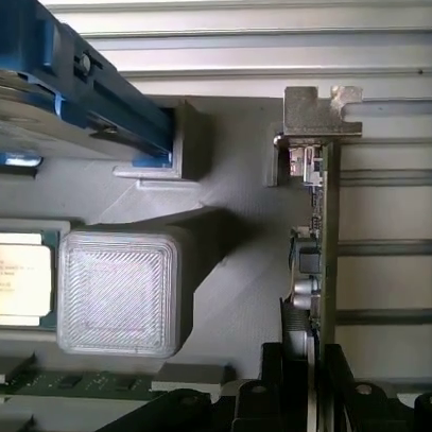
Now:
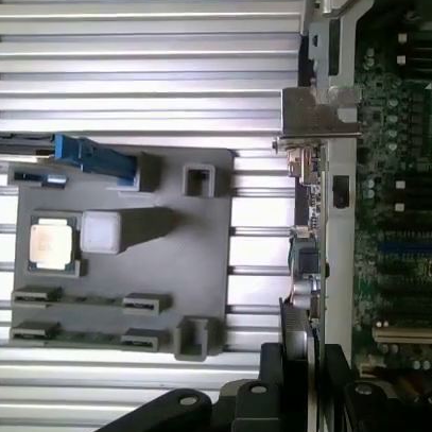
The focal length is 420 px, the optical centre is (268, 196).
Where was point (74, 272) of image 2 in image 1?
[57, 329]
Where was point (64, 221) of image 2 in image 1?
[36, 236]
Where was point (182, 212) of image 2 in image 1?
[252, 218]
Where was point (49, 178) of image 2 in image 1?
[8, 159]
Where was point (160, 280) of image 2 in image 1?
[216, 341]
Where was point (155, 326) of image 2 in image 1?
hidden
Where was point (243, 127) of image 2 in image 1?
[362, 62]
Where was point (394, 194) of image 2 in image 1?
out of view
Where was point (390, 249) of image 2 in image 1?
out of view
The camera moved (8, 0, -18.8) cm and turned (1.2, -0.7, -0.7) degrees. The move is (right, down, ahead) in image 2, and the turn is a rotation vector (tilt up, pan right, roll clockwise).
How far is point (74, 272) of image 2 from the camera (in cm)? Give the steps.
In image 1: (57, 329)
Lens distortion: small
With the camera's turn undone = (57, 329) rotated by (-1.2, 0.7, 0.7) degrees = (60, 335)
Parallax in y = 335 - 272 = 63 px
Pixels from centre = 335 - 196 = 139 px
Depth = (focal length × move down - pixels from centre × move ahead) / parallax = (420 × 0 - 139 × (-18.8)) / 63 = (0 - (-2613.2)) / 63 = 2613.2 / 63 = 41.5 cm
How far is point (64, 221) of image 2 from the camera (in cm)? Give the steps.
In image 1: (36, 236)
Lens distortion: small
With the camera's turn undone = (36, 236) rotated by (-1.2, 0.7, 0.7) degrees = (42, 242)
Parallax in x = 42 - 64 = -22 px
Pixels from centre = 42 - 268 = -226 px
Depth = (focal length × move right - pixels from centre × move ahead) / parallax = (420 × 8 - (-226) × (-18.8)) / (-22) = (3360 - 4248.8) / (-22) = -888.8 / (-22) = 40.4 cm
